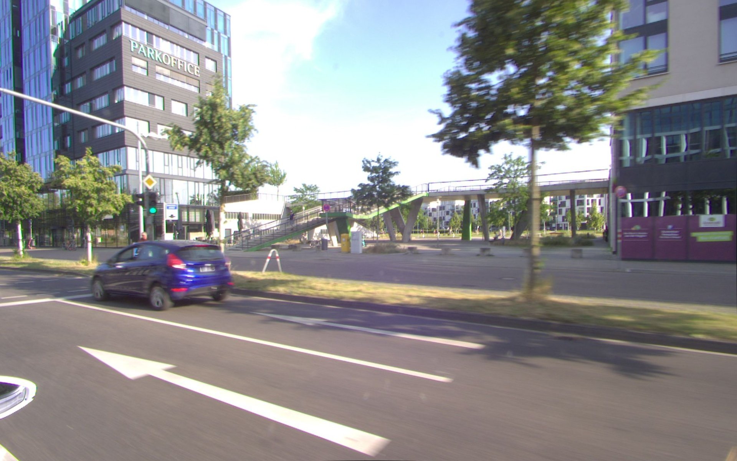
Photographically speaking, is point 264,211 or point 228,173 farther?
point 264,211

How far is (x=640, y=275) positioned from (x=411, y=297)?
33.9 ft

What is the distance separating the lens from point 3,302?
28.7ft

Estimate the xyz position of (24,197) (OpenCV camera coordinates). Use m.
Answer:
(-19.93, -2.22, 21.80)

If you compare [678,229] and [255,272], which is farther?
[678,229]

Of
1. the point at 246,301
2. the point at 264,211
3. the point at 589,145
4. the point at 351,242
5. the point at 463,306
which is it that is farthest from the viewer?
the point at 264,211

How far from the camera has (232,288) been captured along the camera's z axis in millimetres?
8265

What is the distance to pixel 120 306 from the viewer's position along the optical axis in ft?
27.7

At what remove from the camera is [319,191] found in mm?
52563

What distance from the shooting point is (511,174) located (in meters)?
39.6

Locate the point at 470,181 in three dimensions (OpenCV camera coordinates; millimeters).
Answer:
(12358, -6625, 45986)

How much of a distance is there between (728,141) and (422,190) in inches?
1307

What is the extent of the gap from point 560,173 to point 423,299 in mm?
38652

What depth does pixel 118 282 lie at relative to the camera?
28.7 ft

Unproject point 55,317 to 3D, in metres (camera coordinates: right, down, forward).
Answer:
(-6.00, 1.48, 7.21)

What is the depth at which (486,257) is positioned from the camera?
21.7 m

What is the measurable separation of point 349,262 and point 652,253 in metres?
14.4

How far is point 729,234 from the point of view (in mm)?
15883

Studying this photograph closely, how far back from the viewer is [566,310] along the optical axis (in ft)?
23.0

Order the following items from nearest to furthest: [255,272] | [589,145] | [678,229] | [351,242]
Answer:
[589,145] < [255,272] < [678,229] < [351,242]

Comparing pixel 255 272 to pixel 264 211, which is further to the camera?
pixel 264 211

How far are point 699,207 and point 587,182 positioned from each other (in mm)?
24895

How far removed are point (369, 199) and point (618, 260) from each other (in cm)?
1568
